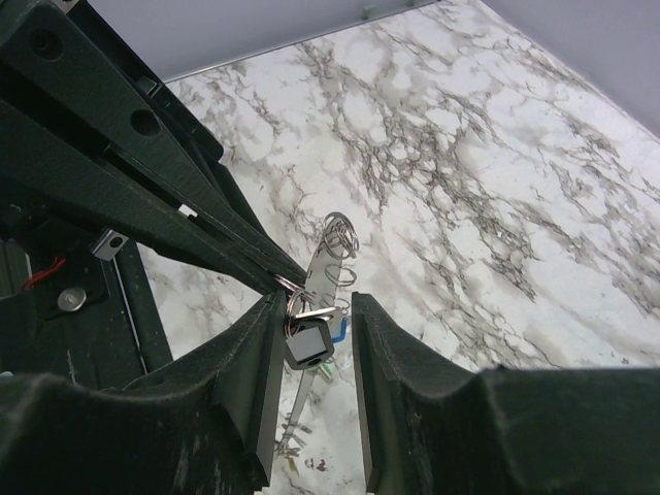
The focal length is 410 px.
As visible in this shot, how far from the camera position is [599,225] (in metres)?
0.501

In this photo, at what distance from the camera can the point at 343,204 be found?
1.686 feet

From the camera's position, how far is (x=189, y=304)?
44.5 centimetres

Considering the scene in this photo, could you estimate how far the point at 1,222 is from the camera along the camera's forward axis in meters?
0.373

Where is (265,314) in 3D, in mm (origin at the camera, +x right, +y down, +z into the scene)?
(-20, 19, 119)

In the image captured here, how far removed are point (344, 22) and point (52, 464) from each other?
851 millimetres

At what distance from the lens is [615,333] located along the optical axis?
43.1cm

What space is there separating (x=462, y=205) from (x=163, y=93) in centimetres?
42.1

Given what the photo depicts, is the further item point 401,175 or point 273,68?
point 273,68

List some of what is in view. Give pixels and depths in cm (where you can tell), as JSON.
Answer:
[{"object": "black-rimmed key", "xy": [308, 344], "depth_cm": 16.0}, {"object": "blue key", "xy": [341, 336]}, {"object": "keyring", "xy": [340, 219]}]

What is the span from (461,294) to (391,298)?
0.079m

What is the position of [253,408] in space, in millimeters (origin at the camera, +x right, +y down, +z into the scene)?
(-20, 39, 99)

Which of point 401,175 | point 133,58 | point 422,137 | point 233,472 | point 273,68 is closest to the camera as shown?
point 233,472

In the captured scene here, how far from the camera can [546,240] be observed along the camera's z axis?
489mm

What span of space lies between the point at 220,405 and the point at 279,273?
0.298 feet

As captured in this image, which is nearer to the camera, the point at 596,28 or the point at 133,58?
the point at 133,58

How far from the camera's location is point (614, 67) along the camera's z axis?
0.606 m

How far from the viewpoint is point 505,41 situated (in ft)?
2.269
